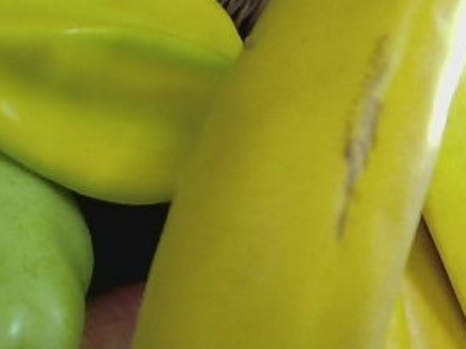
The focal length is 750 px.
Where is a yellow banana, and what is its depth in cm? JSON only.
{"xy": [275, 281], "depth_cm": 11.3}
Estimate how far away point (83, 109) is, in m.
0.21
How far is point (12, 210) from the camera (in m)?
0.20
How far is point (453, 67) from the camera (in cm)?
13.2
